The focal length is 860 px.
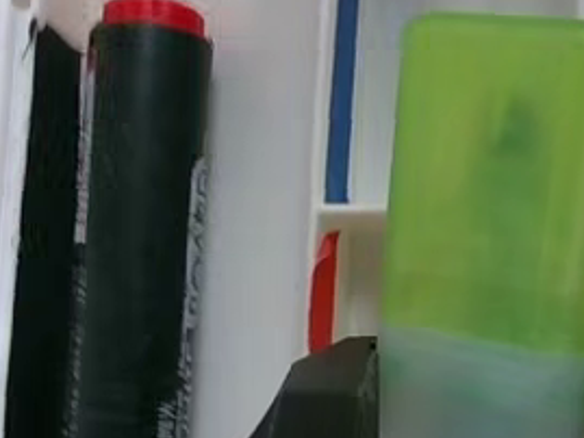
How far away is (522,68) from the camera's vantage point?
0.09 m

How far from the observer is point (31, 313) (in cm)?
14.4

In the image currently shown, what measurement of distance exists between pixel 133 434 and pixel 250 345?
2.4cm

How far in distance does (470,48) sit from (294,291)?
2.36 inches

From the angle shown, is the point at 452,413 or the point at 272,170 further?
the point at 272,170

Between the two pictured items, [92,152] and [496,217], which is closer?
[496,217]

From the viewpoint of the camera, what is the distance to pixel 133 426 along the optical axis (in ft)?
0.43

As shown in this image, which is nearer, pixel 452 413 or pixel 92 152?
pixel 452 413

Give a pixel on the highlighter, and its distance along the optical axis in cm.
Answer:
[496,317], 9.0 cm

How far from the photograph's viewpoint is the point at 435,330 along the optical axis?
3.71 inches

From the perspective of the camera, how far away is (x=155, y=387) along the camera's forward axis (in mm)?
135

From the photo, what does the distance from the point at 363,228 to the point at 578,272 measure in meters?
0.05

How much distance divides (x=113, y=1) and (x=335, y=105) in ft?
0.12

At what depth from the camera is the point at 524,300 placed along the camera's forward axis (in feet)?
0.29

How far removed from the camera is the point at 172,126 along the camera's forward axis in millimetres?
140

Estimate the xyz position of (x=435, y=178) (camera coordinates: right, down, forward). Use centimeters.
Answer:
(1.6, -0.4, 9.5)

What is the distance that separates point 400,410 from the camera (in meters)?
0.10

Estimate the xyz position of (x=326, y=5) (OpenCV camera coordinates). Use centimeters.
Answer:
(0.6, -3.4, 13.9)
